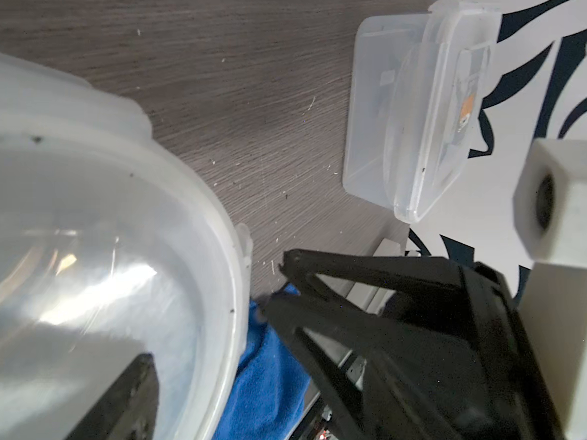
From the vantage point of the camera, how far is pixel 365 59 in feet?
0.95

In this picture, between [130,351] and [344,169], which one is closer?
[130,351]

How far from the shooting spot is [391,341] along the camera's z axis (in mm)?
124

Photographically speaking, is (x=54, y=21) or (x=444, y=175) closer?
(x=54, y=21)

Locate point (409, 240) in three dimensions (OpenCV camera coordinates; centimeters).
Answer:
(22.5, 3.3, 70.8)

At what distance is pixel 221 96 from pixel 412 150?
16.8cm

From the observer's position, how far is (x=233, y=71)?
0.625ft

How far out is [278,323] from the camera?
13.6 centimetres

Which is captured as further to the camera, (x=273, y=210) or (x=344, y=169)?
(x=344, y=169)

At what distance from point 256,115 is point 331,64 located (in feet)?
0.32

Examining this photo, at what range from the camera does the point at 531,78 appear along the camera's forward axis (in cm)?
49.9

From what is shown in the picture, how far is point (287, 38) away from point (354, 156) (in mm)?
141

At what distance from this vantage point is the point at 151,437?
3.64 inches

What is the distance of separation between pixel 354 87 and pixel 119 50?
0.723ft

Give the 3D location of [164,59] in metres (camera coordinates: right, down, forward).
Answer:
(-0.064, -0.074, 0.152)

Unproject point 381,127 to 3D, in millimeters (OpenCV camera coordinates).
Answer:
(76, -78, 302)

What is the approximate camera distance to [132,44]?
0.14m

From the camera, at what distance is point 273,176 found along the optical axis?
10.10 inches

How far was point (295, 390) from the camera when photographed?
29.6 cm

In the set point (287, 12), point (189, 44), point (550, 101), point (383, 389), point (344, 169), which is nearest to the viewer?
point (383, 389)

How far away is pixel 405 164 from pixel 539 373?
18.4 centimetres

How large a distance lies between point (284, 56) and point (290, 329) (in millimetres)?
170

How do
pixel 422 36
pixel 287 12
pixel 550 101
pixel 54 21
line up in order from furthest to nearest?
pixel 550 101, pixel 422 36, pixel 287 12, pixel 54 21
